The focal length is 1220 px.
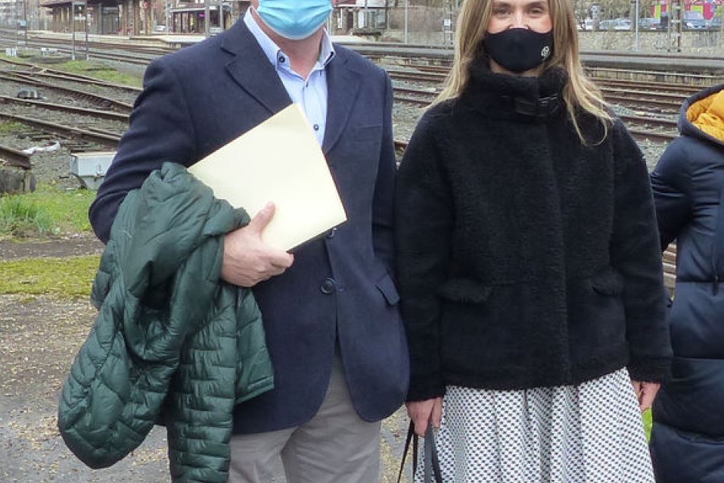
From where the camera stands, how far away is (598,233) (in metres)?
3.08

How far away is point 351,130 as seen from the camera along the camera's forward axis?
304cm

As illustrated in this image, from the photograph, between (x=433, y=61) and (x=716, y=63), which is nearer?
(x=716, y=63)

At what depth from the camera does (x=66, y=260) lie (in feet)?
30.3

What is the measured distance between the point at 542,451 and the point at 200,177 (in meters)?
1.12

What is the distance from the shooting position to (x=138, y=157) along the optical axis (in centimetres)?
287

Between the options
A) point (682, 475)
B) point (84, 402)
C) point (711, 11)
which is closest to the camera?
point (84, 402)

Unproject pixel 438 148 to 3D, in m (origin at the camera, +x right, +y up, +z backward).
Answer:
(0.19, 0.23, -3.05)

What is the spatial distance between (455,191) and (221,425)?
0.81 meters

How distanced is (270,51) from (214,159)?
0.34 metres

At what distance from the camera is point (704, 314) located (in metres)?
3.25

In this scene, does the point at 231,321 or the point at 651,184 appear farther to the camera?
the point at 651,184

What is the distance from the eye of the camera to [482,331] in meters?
3.05

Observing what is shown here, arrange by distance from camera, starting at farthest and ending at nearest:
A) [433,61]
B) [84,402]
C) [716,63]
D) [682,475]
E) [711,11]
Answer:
[711,11]
[433,61]
[716,63]
[682,475]
[84,402]

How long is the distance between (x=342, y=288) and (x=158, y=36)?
76.4 metres

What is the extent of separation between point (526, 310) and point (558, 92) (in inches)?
21.6

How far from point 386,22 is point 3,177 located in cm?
5398

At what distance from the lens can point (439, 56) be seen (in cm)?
4033

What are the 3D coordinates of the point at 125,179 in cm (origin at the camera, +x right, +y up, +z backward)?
(-55, 14, -288)

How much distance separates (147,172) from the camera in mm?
2858

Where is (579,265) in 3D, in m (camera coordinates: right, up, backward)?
(0.55, -0.06, -3.07)

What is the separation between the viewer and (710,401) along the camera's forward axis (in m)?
3.26

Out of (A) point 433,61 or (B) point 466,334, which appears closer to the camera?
(B) point 466,334
